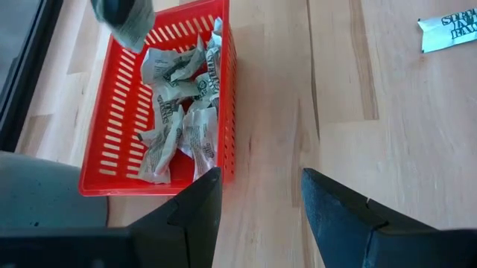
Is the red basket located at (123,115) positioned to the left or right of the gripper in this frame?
left
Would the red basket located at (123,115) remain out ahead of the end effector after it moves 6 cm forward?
yes
